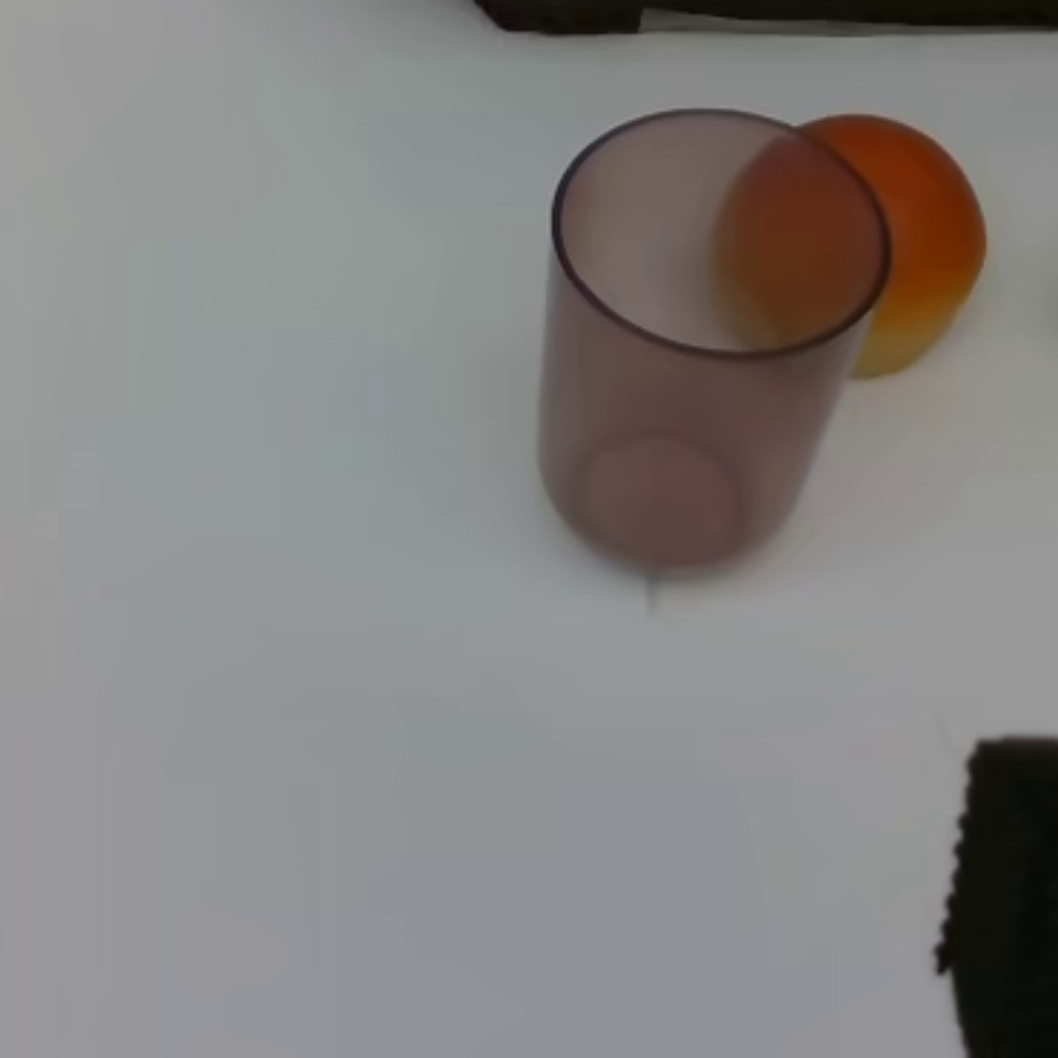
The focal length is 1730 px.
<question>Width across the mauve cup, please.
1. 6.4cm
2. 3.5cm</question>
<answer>1. 6.4cm</answer>
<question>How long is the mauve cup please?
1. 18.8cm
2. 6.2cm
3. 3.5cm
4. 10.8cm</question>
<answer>4. 10.8cm</answer>
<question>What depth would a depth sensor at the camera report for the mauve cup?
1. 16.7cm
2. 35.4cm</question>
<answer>2. 35.4cm</answer>
